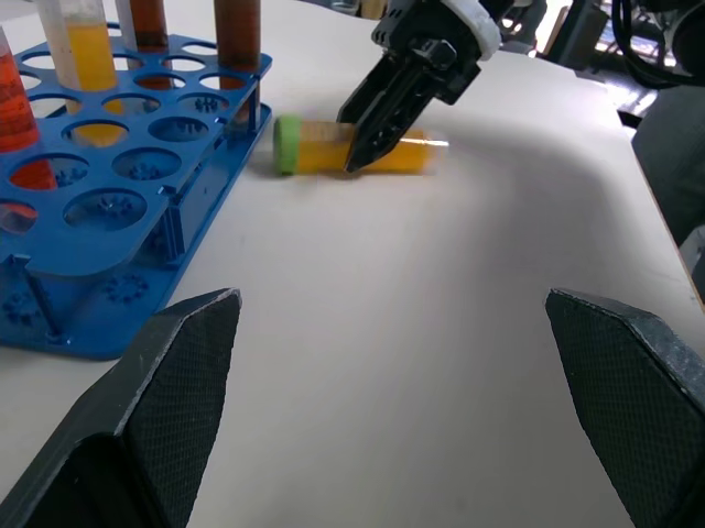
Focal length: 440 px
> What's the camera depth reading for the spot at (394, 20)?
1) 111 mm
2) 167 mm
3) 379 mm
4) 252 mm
4)
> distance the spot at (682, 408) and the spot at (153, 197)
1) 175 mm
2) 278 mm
1)
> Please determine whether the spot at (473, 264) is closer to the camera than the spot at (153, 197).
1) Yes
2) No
2)
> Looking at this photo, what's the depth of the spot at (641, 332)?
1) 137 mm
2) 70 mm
2)
